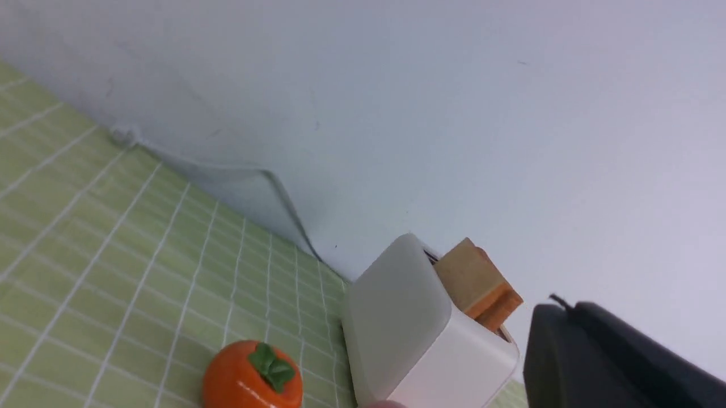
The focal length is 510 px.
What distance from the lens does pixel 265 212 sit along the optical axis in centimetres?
81.7

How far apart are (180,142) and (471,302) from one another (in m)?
0.477

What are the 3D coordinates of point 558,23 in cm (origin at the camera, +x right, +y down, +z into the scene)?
(28.8, -28.0, 77.0)

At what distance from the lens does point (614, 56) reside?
80.3cm

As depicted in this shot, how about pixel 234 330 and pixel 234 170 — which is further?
pixel 234 170

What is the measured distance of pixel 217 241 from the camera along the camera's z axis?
66.5 cm

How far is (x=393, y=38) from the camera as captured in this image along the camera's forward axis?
2.433 feet

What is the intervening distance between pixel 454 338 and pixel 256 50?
47.5 cm

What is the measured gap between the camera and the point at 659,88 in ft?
2.735

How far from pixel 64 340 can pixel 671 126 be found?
0.909m

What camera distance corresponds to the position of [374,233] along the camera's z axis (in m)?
0.867

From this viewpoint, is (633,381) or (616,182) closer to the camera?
(633,381)

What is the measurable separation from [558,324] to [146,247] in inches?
20.46

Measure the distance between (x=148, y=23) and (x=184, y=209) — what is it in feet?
0.818

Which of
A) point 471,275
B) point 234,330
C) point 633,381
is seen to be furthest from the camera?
point 471,275

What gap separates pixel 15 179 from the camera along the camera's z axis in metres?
0.486

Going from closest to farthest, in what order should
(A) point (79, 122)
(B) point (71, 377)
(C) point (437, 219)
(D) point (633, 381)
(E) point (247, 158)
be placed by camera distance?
(D) point (633, 381), (B) point (71, 377), (A) point (79, 122), (E) point (247, 158), (C) point (437, 219)

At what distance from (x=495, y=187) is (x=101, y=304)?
0.628 m

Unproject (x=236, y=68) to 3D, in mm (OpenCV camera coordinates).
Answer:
(-182, -200, 722)

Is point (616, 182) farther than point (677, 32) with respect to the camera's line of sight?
Yes

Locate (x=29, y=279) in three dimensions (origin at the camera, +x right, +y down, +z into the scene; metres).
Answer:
(-0.263, 0.054, 0.403)

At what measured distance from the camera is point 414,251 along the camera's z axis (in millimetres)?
632

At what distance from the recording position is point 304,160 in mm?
795
